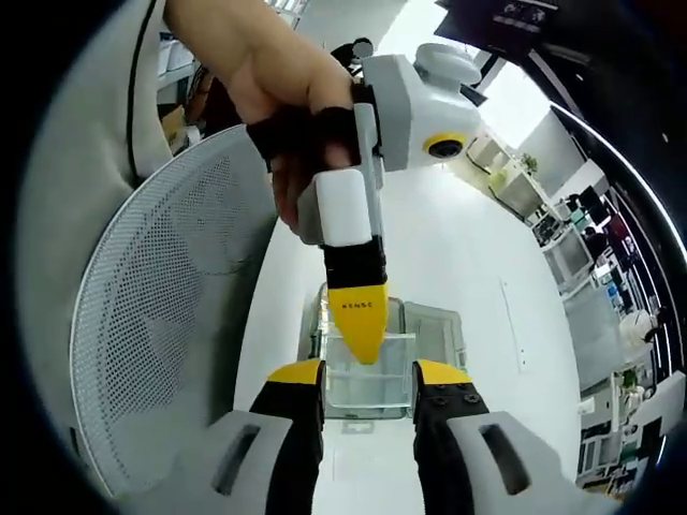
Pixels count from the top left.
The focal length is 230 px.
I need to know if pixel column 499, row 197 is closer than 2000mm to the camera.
no

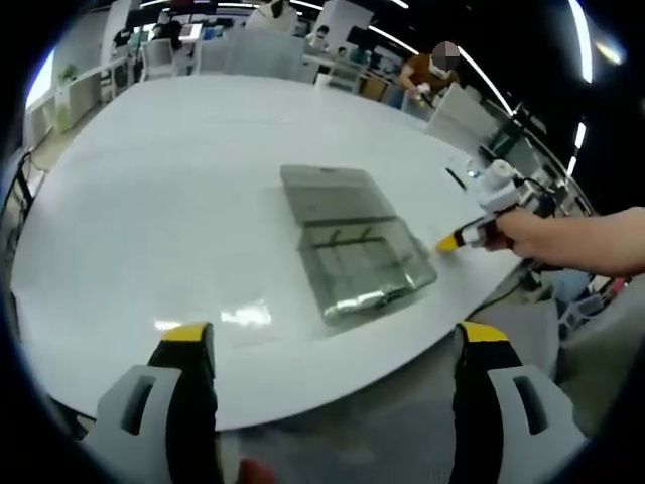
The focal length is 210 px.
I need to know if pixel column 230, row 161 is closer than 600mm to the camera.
yes

